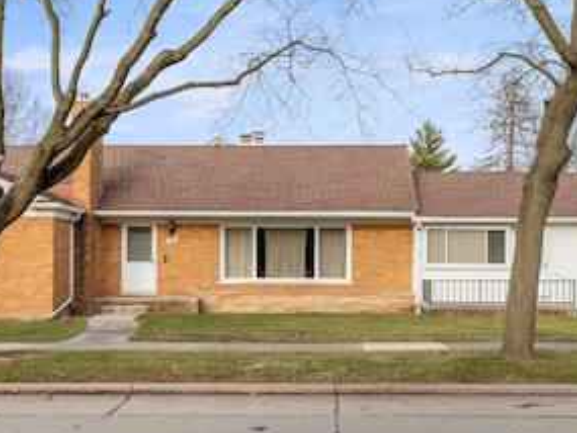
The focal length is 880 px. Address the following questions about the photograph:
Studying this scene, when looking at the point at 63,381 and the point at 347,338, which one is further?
the point at 347,338

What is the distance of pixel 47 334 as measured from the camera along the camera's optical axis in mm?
17812

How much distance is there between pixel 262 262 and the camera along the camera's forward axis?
979 inches

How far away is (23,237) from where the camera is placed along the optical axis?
70.9 feet

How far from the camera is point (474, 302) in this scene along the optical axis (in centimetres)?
2399

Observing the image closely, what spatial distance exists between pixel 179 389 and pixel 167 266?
1336 cm

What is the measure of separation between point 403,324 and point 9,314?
9.62m

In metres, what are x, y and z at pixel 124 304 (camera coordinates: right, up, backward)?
(-4.33, -2.34, -23.22)

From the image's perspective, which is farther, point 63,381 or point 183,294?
point 183,294

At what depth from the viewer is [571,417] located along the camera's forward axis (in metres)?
9.45

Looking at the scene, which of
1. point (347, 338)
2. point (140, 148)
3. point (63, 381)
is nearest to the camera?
point (63, 381)

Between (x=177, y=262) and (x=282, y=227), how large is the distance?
3095mm

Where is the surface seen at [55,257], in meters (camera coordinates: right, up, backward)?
(-5.70, -1.03, -21.68)

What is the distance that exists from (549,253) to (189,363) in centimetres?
1467

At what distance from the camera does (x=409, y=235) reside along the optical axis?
24.6m

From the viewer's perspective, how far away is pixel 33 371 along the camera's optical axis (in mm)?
12334

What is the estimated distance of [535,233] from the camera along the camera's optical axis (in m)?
12.6

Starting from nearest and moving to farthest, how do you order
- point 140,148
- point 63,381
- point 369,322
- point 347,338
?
point 63,381
point 347,338
point 369,322
point 140,148

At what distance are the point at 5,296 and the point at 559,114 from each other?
1444 cm

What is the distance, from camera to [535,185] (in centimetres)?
1271

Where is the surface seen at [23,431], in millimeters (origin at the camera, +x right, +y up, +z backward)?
(-2665, -2170, -8786)

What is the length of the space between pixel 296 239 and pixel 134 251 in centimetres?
457

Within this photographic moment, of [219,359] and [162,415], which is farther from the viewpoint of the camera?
[219,359]
